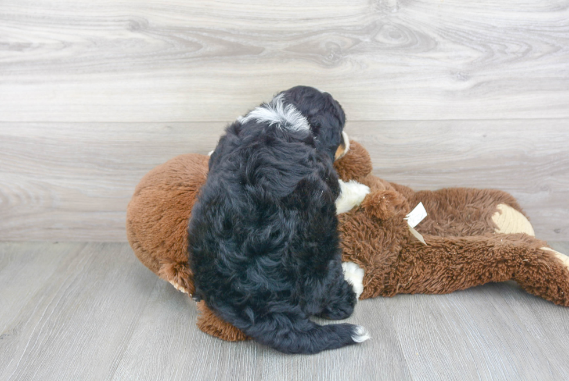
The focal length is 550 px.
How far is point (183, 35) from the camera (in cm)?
70.4
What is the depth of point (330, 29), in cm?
70.2
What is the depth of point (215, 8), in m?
0.697
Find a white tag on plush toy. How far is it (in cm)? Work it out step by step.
Location: (416, 220)
Edge pixels: (416, 238), (419, 202)
Size in the image = sqrt((419 - 416)^2 + (238 - 202)^2) = 36 px
True size ≈ 4.2 cm
Distance = focal length * true size / size in the image = 550 * 4.2 / 36 = 64.2 cm
